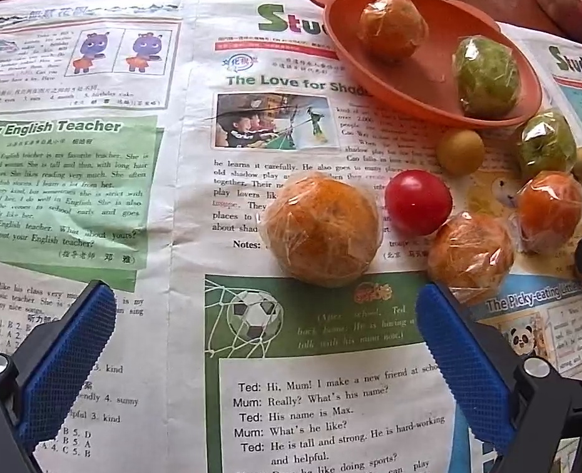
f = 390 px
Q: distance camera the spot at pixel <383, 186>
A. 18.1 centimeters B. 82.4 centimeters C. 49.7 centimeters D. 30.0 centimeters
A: A
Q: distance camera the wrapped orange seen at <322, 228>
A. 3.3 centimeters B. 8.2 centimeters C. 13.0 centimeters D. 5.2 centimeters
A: C
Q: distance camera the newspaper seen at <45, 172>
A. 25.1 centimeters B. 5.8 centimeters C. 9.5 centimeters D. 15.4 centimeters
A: D
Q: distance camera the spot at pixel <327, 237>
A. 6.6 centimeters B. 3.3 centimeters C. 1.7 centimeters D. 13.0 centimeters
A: D
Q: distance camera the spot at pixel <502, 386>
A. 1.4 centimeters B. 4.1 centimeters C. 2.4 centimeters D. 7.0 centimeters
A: D
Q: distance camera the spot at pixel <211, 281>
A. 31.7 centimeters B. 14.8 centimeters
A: B
